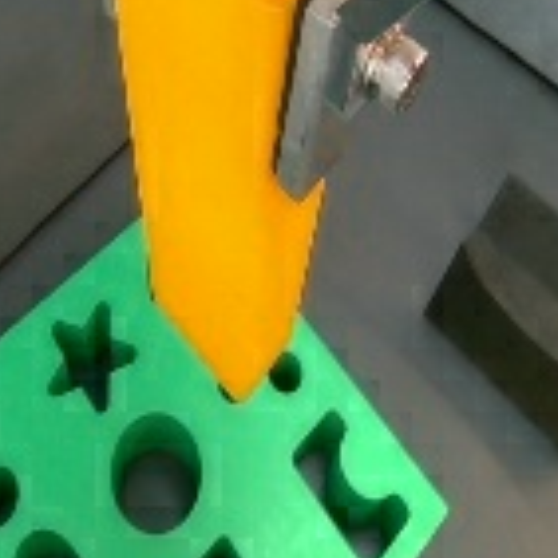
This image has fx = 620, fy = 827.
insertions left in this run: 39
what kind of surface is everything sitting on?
It's a plain dark grey surface with a few thin dark seams or lines.
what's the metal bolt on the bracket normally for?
It's normally used to fasten parts together.
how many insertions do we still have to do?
39 insertions
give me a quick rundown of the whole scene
A pointed orange-yellow finger with a metal bracket on its side reaches down over a green board that has shaped cutouts, including a star and round holes. A dark block sits off to the right on a grey surface.
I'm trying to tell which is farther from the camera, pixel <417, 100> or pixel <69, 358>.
pixel <417, 100>
